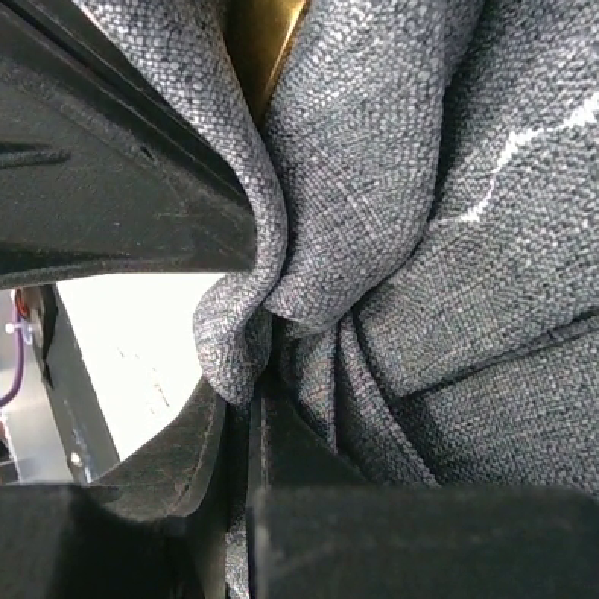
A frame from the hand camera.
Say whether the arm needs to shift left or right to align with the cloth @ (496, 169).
From what I can see, right.
